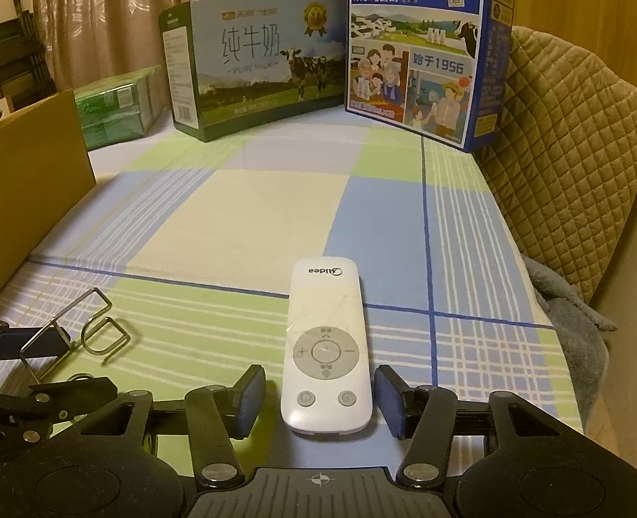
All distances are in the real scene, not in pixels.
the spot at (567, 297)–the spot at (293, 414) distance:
23.9 in.
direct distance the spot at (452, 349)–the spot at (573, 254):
22.0 in.
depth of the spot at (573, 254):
21.3 in.
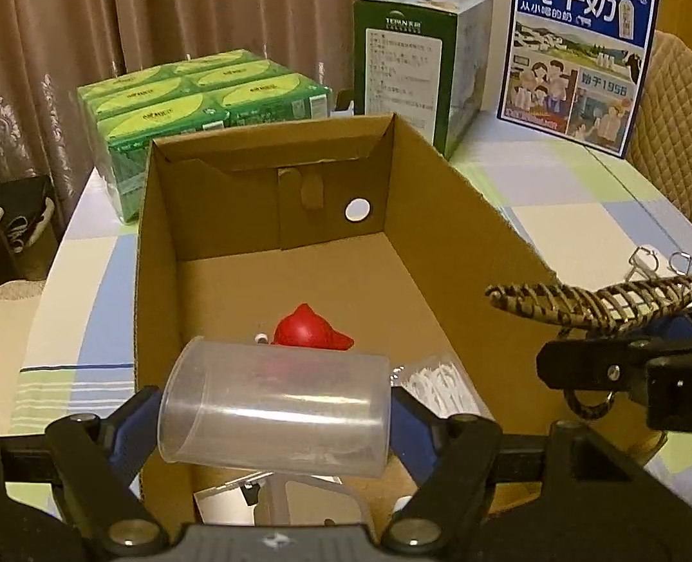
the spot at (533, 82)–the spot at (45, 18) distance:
53.0 in.
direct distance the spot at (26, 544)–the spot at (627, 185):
29.2 in.
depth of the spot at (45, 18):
42.7 in.
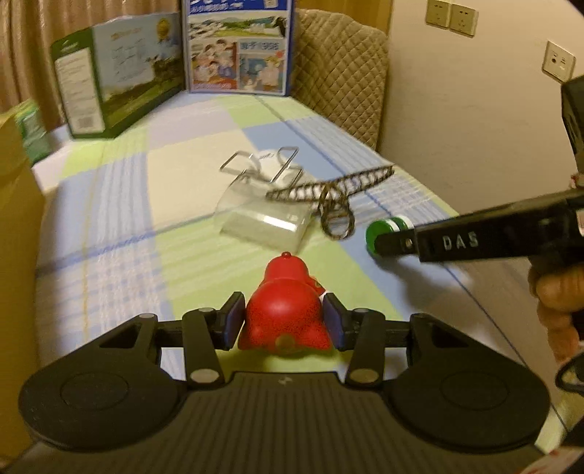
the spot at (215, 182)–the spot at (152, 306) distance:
6.2 in.
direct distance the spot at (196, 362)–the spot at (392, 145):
38.3 in.
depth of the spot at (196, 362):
2.6 in.
